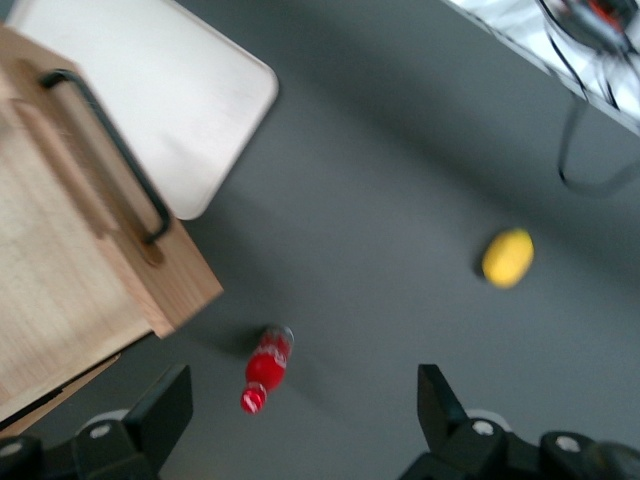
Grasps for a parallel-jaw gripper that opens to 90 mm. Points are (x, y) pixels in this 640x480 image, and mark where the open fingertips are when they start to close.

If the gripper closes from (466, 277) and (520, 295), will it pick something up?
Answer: No

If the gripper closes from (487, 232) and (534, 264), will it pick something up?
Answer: Yes

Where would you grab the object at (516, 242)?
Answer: [[481, 245], [525, 271]]

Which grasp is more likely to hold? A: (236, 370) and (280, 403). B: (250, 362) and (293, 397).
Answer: A

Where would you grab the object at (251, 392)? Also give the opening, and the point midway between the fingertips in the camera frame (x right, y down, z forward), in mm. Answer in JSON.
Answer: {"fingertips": [[238, 382], [275, 396]], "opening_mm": 49, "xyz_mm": [-85, 188, 483]}

